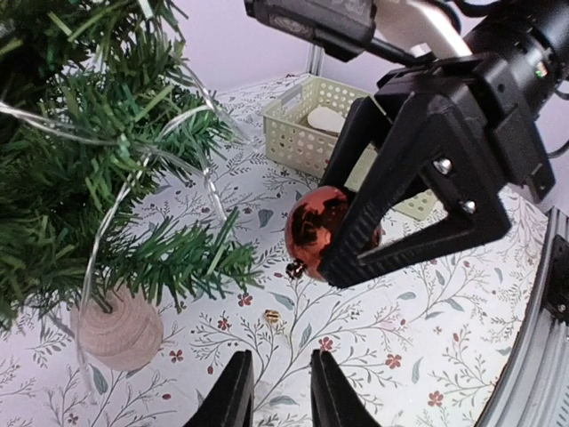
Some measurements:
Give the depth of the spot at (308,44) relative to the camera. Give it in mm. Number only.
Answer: 768
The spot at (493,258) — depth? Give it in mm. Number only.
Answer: 373
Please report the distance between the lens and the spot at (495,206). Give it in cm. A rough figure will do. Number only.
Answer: 10
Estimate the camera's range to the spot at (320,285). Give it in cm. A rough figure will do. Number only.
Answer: 33
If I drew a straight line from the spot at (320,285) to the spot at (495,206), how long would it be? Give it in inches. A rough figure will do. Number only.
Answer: 10
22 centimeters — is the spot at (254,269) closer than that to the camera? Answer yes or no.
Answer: No.
